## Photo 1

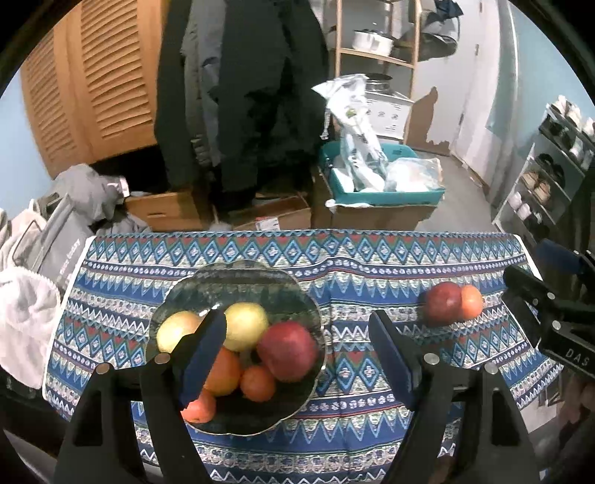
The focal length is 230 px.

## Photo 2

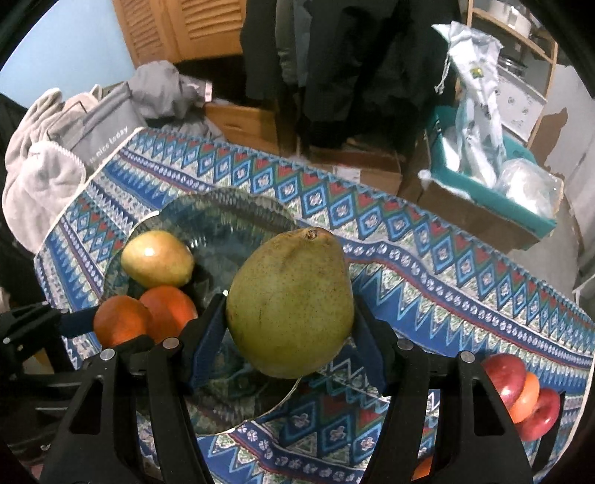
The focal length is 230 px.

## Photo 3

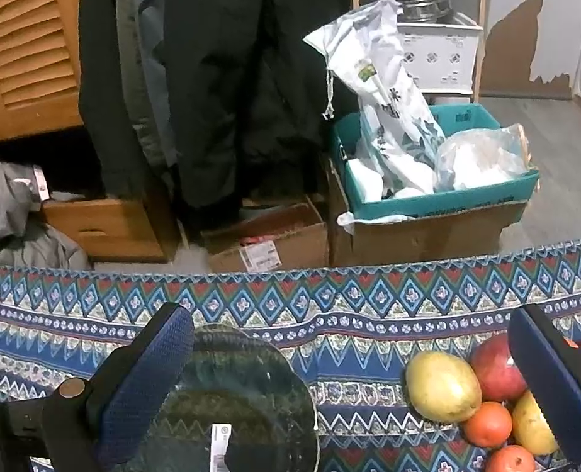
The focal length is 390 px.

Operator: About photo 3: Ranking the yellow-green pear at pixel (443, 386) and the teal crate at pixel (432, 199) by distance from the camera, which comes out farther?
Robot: the teal crate
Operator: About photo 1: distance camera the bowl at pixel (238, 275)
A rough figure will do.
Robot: 35 cm
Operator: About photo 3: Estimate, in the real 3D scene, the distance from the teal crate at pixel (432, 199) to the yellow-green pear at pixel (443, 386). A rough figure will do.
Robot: 36 cm
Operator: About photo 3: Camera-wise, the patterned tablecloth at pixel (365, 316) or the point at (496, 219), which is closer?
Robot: the patterned tablecloth at pixel (365, 316)
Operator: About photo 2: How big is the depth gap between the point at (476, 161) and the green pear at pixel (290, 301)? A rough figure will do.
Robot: 24 cm
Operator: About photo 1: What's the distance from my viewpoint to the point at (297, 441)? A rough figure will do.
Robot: 20 cm
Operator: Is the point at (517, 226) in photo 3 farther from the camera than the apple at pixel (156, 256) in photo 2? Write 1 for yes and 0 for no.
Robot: 1
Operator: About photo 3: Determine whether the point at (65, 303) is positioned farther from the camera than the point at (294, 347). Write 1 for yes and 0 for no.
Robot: 1
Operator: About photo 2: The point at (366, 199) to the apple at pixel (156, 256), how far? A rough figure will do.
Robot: 24 cm
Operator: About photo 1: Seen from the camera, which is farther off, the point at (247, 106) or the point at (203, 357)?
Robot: the point at (247, 106)
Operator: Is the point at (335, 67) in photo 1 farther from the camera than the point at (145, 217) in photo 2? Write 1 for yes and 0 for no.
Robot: 1
